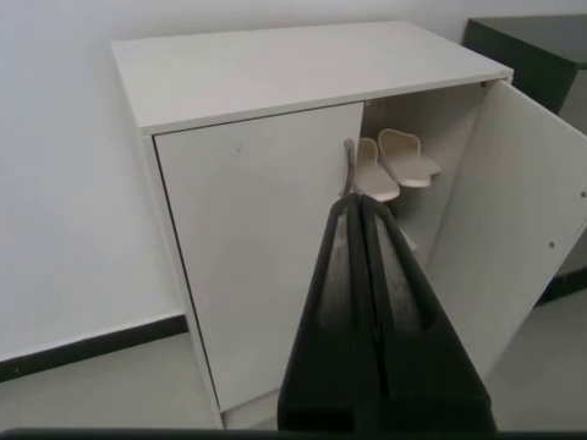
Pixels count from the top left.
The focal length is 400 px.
distance camera the surface at (x=229, y=269) -> Roughly 44.4cm.
From the viewpoint of this shot, is the cream slippers seen at (x=395, y=165) under 140cm away? -> Yes.
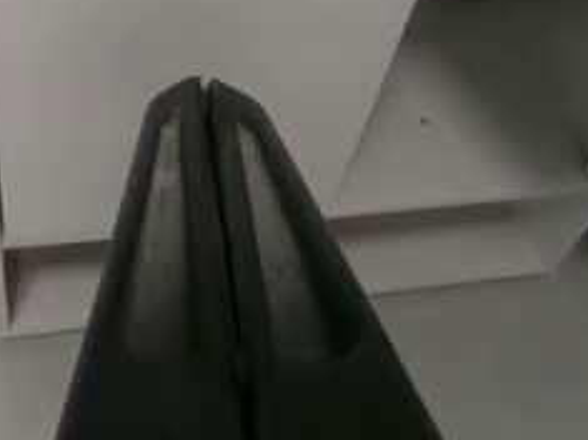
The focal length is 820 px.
distance camera the surface at (x=546, y=28) -> Roughly 62.9cm.
From the viewpoint of this shot, is the surface at (x=521, y=193) under 140cm away? -> Yes.
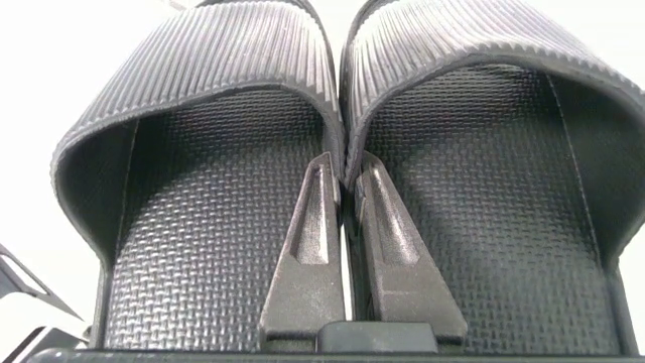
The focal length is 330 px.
distance camera the surface at (x=223, y=153) -> Roughly 16.2cm.
From the viewpoint of this shot, is the surface at (x=425, y=119) under 20cm away? -> Yes.
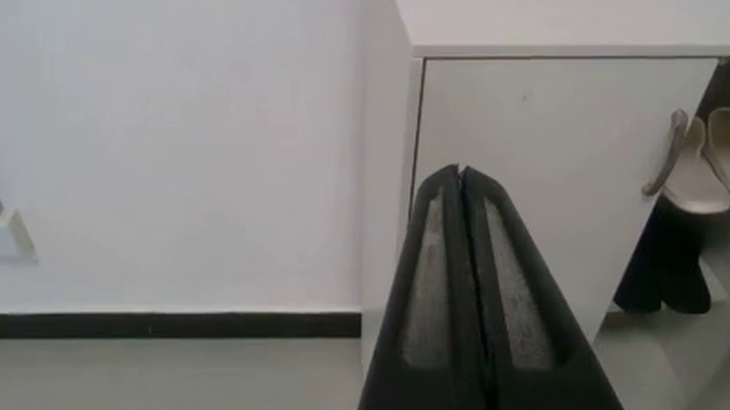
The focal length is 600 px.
distance camera the surface at (x=725, y=184) -> Roughly 53.1cm.
From the viewpoint of this shot, is the surface at (x=649, y=376) under 110cm away? -> Yes.
